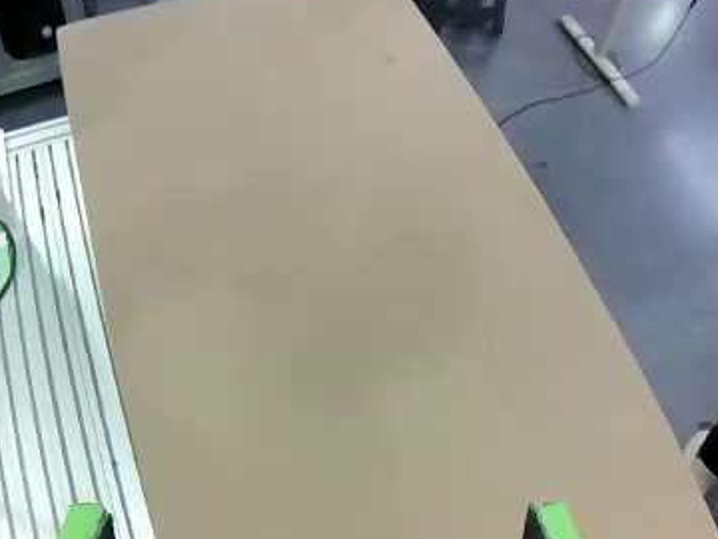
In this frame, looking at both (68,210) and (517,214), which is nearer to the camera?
(517,214)

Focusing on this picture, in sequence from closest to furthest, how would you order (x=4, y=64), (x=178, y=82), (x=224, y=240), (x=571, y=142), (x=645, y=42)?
(x=224, y=240) → (x=178, y=82) → (x=4, y=64) → (x=571, y=142) → (x=645, y=42)

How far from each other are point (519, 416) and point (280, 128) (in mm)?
511

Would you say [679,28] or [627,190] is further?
[679,28]

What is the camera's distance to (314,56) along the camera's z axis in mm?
1106

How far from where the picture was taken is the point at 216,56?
108.8 cm

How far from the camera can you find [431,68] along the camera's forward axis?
1.115m

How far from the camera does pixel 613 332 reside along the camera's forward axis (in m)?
0.879

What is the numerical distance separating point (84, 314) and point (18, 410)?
168 millimetres

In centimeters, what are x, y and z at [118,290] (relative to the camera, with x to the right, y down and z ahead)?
(-28.9, 2.3, 84.0)

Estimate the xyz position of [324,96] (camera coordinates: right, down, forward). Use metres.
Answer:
(-0.049, -0.256, 1.055)

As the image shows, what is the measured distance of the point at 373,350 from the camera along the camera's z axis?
0.829 m

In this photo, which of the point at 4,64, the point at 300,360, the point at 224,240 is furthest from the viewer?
the point at 4,64

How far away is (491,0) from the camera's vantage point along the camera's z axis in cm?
273.1

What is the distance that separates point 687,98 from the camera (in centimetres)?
255.6

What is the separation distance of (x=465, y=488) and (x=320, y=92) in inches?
23.97

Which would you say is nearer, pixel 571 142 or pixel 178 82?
pixel 178 82

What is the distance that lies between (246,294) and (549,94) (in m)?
1.915

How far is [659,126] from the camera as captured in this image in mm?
2441

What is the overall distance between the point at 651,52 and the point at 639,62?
0.113 metres

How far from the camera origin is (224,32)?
1123 millimetres

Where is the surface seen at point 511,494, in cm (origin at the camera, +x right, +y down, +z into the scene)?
(16.8, 23.9, 74.8)

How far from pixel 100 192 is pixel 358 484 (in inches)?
20.07
